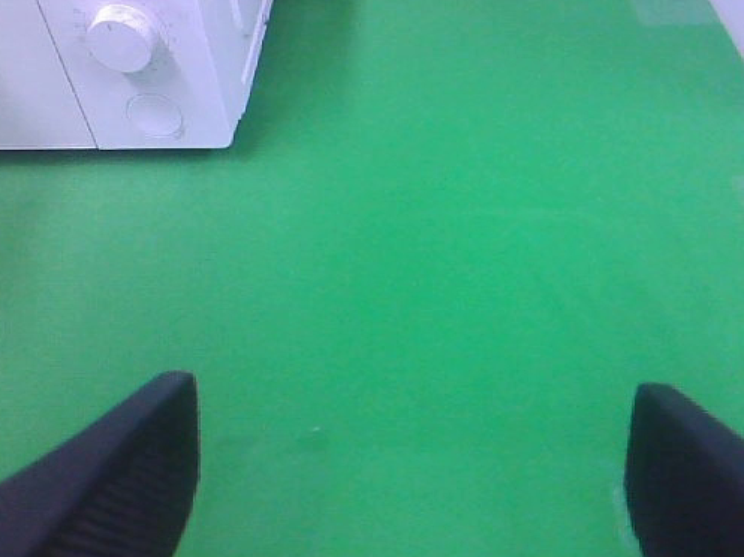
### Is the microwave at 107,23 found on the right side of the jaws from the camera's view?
No.

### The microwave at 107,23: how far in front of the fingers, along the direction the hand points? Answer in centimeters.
34.1

